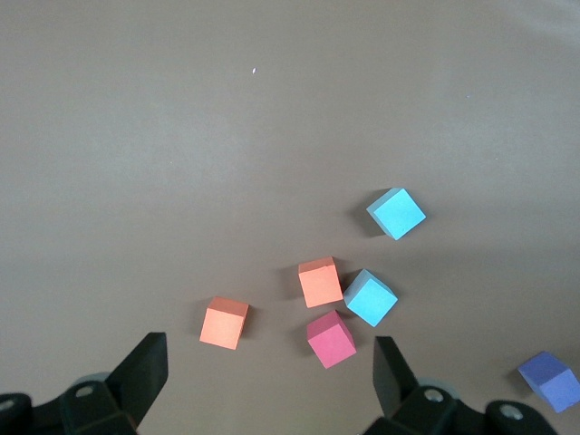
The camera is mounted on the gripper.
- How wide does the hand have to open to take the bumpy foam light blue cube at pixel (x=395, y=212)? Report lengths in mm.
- 64 millimetres.
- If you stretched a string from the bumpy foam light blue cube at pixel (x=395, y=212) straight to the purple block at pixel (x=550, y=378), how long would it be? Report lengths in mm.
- 395 millimetres.
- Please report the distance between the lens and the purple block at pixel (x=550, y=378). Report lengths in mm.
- 589 millimetres.
